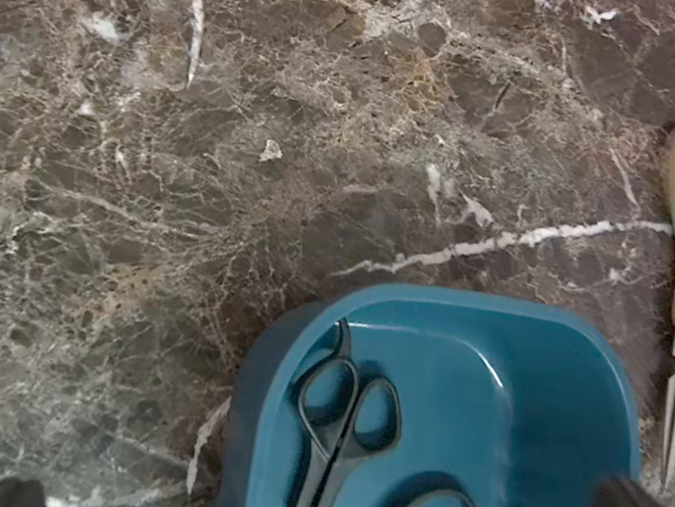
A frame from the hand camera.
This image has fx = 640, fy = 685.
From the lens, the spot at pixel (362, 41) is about 0.288 m away.
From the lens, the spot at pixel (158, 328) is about 0.250 m away.
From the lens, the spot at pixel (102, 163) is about 0.238 m away.
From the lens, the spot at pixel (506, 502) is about 0.316 m away.
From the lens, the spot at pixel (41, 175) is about 0.229 m away.
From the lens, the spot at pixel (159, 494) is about 0.252 m away.
